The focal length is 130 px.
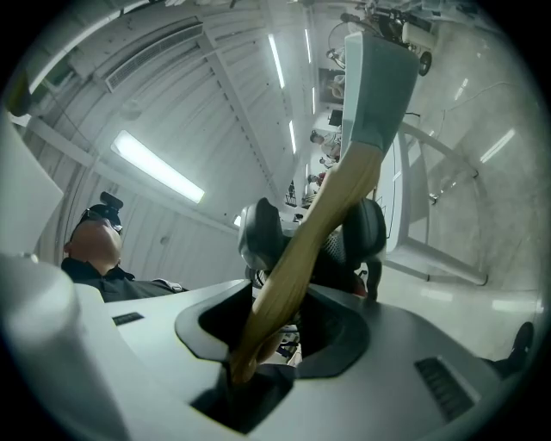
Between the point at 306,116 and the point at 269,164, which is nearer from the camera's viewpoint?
the point at 269,164

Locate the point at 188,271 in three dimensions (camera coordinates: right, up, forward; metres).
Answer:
(-1.788, -1.097, 2.263)

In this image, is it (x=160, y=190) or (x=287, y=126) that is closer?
(x=160, y=190)

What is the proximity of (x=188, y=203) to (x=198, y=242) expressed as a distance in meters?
0.96

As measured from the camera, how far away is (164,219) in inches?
61.73

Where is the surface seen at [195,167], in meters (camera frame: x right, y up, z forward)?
(-1.266, 0.800, 1.783)

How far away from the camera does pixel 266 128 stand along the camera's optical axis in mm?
3017

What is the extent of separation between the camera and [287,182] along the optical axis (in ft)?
17.83

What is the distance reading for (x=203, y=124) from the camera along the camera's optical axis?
1.59m

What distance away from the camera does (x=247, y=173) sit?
3.10m

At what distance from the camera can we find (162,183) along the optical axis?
1.08 meters

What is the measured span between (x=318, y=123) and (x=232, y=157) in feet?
14.47

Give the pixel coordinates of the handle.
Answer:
(301, 251)

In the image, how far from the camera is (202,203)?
7.138 ft

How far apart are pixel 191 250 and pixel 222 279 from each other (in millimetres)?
1794

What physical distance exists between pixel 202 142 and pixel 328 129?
4.97 m

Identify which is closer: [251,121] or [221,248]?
[251,121]

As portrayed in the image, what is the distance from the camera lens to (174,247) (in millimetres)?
1849
